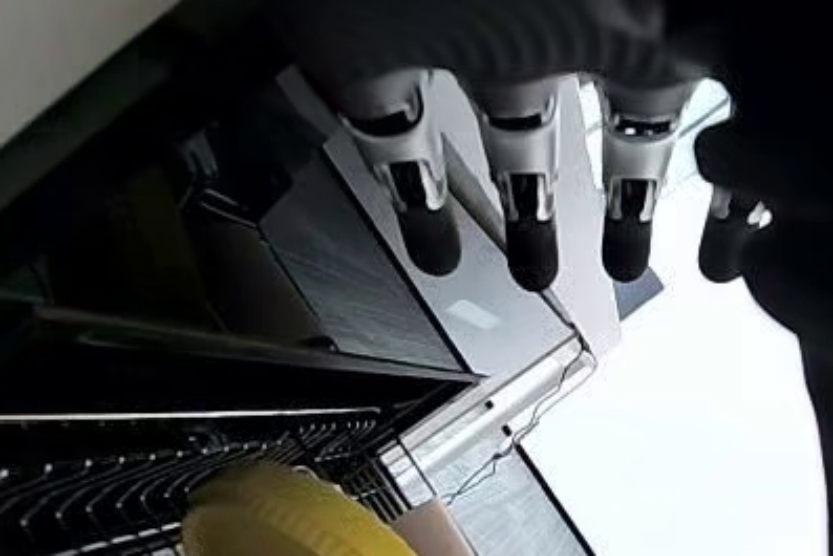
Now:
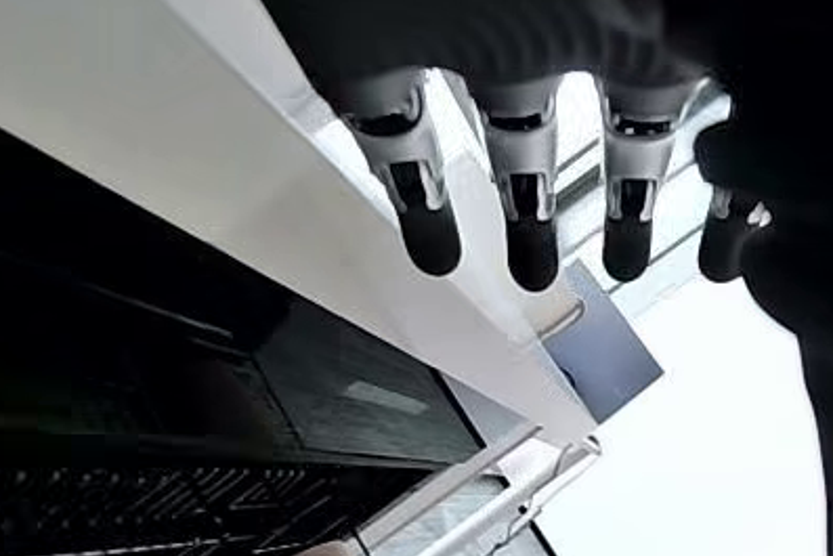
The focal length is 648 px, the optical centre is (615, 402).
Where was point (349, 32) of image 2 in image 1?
on the gripper
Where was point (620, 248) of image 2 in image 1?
on the gripper
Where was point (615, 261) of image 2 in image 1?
on the gripper
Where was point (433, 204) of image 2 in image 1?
on the gripper
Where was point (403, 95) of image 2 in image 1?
on the gripper
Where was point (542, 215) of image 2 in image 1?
on the gripper
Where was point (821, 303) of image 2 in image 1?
on the gripper
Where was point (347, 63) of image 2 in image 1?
on the gripper
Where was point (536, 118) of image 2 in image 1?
on the gripper
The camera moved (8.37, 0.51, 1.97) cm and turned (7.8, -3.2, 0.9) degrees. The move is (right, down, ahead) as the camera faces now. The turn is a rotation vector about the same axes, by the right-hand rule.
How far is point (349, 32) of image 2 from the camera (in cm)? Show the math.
Same point in image 1: it moves with the camera, so can't triangulate
Estimated depth ≈ 8.8 cm
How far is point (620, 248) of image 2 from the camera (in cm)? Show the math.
Same point in image 1: it moves with the camera, so can't triangulate
Estimated depth ≈ 16.7 cm
